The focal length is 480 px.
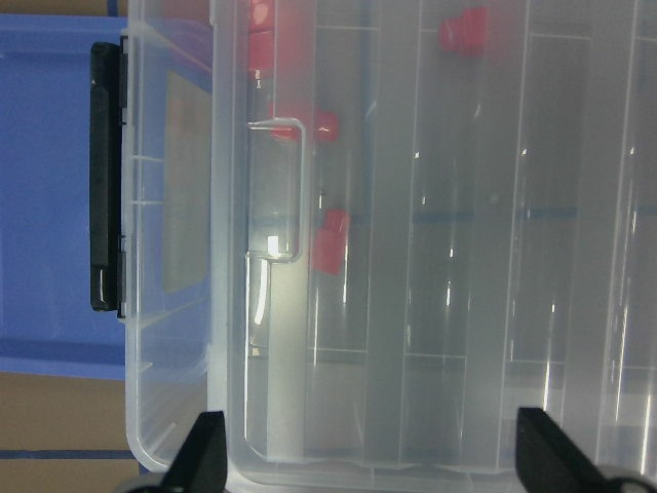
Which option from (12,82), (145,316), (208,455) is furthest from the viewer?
(12,82)

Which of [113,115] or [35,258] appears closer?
[113,115]

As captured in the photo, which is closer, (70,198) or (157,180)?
(157,180)

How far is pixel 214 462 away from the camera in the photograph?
5.24 inches

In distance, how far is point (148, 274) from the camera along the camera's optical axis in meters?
0.307

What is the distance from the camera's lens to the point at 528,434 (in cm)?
13.6

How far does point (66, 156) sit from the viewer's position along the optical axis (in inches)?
18.03

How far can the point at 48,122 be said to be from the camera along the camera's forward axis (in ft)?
1.494

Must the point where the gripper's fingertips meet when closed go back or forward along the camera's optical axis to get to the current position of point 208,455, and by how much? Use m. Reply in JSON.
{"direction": "back", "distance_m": 0.034}

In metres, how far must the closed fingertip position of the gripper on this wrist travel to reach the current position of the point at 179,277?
0.226

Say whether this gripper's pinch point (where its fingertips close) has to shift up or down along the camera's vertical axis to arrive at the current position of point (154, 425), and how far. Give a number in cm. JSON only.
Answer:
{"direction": "down", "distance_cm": 6.2}

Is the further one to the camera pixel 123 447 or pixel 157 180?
pixel 123 447

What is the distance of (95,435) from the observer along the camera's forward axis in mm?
485

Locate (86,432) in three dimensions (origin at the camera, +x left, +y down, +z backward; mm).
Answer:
(250, 188, -485)

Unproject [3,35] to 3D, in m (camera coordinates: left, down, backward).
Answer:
(0.298, -0.194, -0.430)

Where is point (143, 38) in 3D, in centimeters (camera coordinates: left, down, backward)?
(11.3, -12.6, -28.5)

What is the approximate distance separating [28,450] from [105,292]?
29.2 cm

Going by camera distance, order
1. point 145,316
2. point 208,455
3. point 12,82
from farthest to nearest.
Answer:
point 12,82 → point 145,316 → point 208,455

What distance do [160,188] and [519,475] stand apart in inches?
10.41

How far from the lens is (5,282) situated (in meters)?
0.472

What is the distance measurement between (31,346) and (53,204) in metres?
0.142

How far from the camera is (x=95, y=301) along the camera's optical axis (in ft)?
1.069

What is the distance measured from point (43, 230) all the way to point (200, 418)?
0.411 meters

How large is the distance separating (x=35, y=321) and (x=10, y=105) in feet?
0.696

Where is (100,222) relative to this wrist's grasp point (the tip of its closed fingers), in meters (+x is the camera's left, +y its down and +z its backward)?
(0.166, -0.075, -0.156)

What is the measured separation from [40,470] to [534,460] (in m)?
0.536

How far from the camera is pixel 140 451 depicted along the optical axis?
30.3 centimetres
